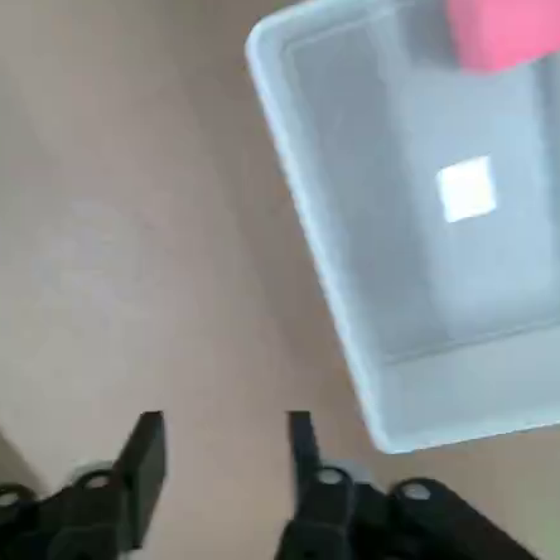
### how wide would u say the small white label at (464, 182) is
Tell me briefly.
I'd say 4.2 cm.

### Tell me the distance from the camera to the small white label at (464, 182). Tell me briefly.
Approximately 39.2 cm.

